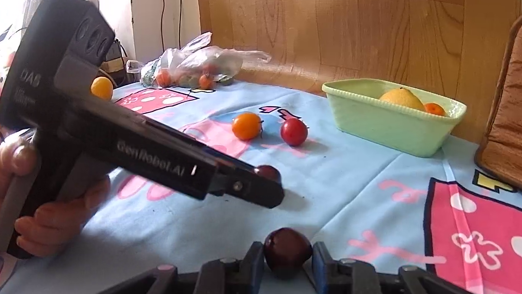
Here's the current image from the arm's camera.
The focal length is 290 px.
> Would lifting the pale green bowl at (408, 130) straight up in the picture leave it on the left side of the image?
no
> For which would a laser rangefinder at the camera measure a shorter light flight time: the orange tomato at (248, 123) or the yellow fruit at (101, 87)?
the orange tomato
> A cursor meant for the yellow fruit at (101, 87) was placed on the orange tomato at (248, 123) by mistake. Which direction, as seen in this photo, corrects it: left or right?
left
> If this image had been mistakenly mirrored left-to-right, on which side of the yellow fruit at (101, 87) would the orange tomato at (248, 123) appear, right or left?
left
